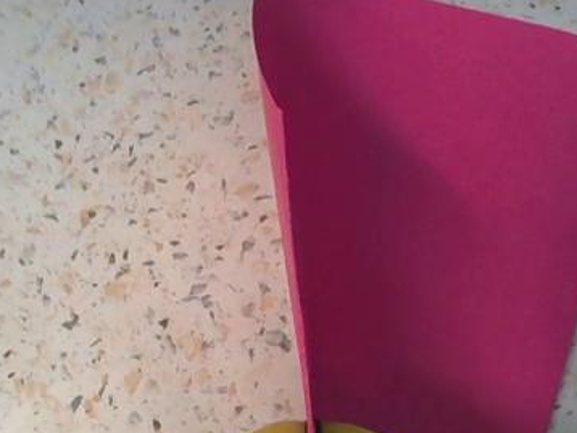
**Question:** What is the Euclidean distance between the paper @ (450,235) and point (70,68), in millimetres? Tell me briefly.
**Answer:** The distance from the paper @ (450,235) to point (70,68) is 107 millimetres.

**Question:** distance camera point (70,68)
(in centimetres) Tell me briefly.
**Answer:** Looking through the camera, point (70,68) is about 16.8 centimetres away.

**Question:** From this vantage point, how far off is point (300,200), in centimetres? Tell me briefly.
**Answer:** Point (300,200) appears at a camera distance of 13.8 centimetres.

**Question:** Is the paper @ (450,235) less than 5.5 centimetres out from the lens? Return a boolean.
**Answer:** false

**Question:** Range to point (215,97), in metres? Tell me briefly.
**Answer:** Point (215,97) lies at roughly 0.158 metres from the camera.

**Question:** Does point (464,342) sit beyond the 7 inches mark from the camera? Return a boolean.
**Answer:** false

